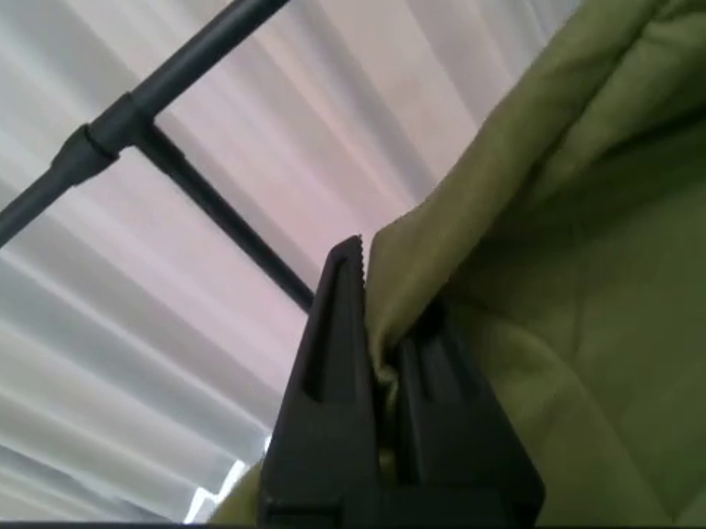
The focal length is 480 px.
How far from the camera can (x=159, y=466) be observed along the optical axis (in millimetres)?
1503

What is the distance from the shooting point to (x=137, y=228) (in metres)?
1.115

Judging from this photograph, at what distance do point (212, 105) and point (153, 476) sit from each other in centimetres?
121.0

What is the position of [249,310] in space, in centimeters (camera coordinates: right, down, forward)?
(-29.5, 13.2, 134.1)

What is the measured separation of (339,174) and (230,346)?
0.603 metres

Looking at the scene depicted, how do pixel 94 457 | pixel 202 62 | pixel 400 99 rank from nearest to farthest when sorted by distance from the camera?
1. pixel 202 62
2. pixel 400 99
3. pixel 94 457

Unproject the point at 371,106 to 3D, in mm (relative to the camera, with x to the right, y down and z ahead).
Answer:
(41, -361, 1095)

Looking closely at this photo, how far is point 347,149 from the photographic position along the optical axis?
114.5 centimetres

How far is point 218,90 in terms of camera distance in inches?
39.36

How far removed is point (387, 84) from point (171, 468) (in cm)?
134.0

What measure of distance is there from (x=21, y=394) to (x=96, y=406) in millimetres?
192

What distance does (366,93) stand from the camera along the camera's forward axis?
3.528 feet

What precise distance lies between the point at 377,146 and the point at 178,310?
68.6cm

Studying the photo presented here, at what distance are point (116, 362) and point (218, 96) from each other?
0.769m

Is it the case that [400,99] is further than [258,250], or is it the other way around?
[400,99]

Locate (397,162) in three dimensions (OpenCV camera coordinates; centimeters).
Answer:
(10.9, -25.2, 118.6)

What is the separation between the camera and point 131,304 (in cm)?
122.0

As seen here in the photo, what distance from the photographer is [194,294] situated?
1.261 metres

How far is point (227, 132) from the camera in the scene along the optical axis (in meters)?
1.058

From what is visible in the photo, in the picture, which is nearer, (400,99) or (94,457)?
(400,99)

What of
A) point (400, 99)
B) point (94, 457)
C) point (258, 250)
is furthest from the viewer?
point (94, 457)

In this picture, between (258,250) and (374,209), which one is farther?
(374,209)

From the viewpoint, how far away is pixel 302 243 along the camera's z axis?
1275 millimetres
